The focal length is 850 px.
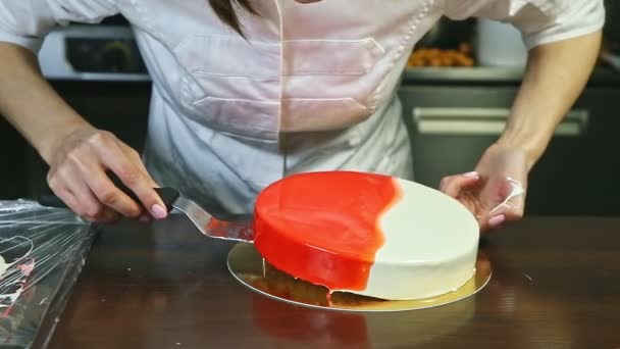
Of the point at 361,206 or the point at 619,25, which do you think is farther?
the point at 619,25

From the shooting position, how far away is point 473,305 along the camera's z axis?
2.24 ft

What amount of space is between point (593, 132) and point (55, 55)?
0.98 metres

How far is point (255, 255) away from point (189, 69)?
0.75 ft

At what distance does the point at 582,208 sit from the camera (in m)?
1.61

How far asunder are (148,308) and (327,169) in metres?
0.37

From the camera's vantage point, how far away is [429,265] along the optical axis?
67 centimetres

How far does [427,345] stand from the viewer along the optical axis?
61 cm

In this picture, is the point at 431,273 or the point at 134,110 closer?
the point at 431,273

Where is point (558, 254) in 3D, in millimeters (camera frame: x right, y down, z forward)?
(231, 74, 787)

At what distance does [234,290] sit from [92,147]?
0.20 m

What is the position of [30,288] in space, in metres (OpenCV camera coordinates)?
(-0.23, 0.09, 0.68)

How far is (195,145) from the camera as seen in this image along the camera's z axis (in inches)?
39.8

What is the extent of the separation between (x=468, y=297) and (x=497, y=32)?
0.98 meters

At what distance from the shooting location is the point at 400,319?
25.6 inches

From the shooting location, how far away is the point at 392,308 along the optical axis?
667 mm

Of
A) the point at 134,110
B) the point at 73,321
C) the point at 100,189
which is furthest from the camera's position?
the point at 134,110

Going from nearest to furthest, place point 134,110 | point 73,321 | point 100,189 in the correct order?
1. point 73,321
2. point 100,189
3. point 134,110

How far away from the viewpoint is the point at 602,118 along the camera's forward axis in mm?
1535

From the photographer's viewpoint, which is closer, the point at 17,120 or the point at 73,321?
the point at 73,321

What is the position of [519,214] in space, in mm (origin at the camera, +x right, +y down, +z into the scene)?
(201, 39, 811)

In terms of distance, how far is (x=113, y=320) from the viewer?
0.64m

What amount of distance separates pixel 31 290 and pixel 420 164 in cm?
101
